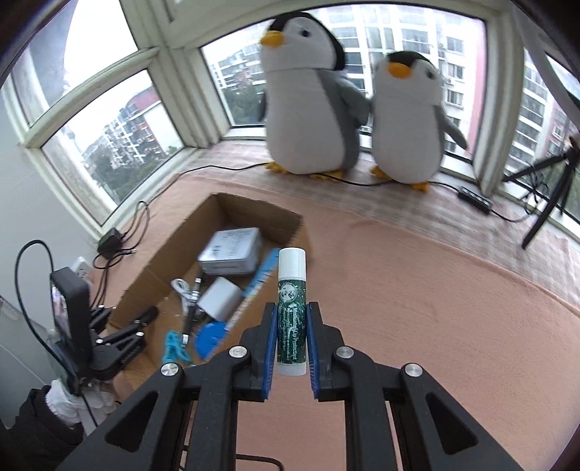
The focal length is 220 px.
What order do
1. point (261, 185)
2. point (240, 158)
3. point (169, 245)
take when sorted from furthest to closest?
point (240, 158) → point (261, 185) → point (169, 245)

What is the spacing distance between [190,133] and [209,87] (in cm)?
15.6

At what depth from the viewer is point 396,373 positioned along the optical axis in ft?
0.224

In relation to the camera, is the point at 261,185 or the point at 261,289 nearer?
the point at 261,289

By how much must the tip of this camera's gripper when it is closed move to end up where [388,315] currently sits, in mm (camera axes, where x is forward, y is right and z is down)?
(90, 104, 32)

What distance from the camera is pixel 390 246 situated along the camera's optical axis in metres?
0.267

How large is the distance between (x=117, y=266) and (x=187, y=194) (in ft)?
0.752

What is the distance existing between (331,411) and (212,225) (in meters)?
0.298

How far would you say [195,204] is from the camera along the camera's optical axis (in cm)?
42.3

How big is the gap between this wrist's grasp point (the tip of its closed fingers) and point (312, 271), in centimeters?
14.6

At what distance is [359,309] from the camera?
9.13 inches

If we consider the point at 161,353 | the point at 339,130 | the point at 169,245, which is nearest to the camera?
the point at 161,353

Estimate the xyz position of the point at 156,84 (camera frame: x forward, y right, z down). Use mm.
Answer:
(409, -381, -473)

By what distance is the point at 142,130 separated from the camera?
459 mm

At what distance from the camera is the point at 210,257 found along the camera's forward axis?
0.857ft

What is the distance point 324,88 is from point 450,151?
26.9 cm

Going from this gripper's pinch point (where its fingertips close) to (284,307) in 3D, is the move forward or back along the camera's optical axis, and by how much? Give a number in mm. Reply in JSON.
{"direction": "back", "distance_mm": 18}

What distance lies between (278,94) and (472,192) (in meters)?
0.356

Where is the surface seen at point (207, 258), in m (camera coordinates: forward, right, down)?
(0.261, -0.102, 0.008)

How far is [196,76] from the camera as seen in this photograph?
1.391 feet

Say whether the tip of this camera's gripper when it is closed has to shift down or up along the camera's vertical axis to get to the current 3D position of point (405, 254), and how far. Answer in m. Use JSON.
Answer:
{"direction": "up", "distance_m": 0.033}

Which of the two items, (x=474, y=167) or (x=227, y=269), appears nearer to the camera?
(x=227, y=269)

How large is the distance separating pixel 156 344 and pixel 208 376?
260mm

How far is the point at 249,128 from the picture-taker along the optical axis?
0.560 m

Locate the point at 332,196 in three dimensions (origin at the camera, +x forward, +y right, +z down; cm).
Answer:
(34.9, 6.6, -8.9)

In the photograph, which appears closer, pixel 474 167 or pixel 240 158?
pixel 474 167

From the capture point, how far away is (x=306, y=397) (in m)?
0.188
